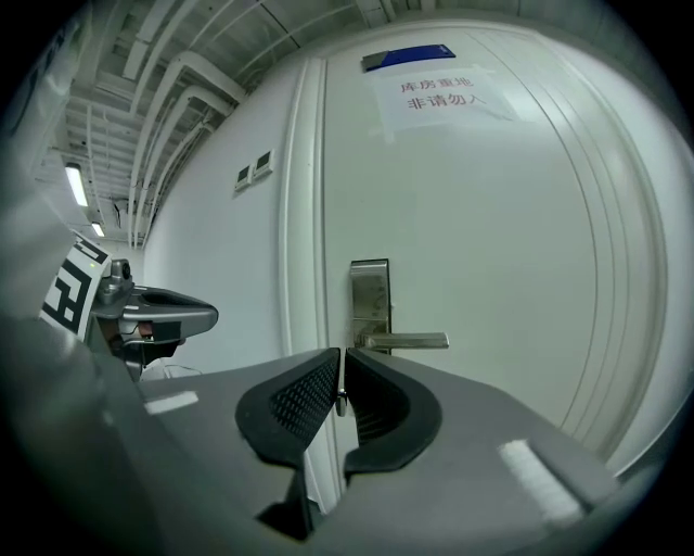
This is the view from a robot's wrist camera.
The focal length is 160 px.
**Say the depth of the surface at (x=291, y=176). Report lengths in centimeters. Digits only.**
34.6

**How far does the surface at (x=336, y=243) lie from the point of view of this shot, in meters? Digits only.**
0.311

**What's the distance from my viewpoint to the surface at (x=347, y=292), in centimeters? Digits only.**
30.0

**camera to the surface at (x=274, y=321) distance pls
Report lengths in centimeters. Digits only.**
38.0

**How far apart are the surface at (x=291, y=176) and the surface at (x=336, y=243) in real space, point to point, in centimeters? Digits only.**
21.1

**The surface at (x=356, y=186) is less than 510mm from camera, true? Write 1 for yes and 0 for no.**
1

